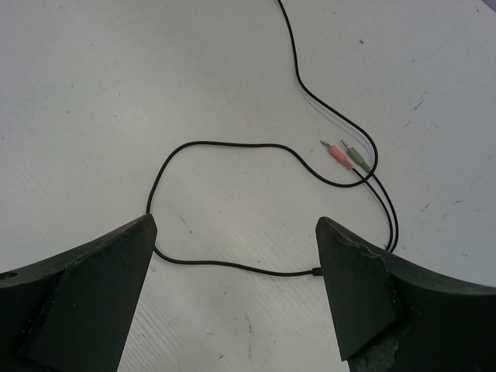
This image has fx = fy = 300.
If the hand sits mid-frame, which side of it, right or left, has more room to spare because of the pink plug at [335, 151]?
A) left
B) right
A)
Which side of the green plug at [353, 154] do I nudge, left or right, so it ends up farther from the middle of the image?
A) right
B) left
B)
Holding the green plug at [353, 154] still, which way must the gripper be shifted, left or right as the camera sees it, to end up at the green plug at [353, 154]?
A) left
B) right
B)
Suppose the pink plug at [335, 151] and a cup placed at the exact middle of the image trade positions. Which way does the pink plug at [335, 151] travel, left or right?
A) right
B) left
B)
